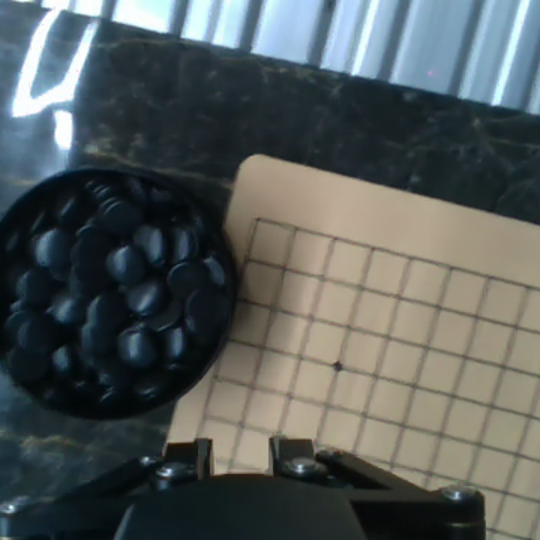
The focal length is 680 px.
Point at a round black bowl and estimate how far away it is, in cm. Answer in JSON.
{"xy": [60, 261], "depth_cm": 35.0}
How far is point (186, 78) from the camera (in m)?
0.380
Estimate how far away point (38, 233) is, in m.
0.348
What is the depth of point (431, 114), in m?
0.378
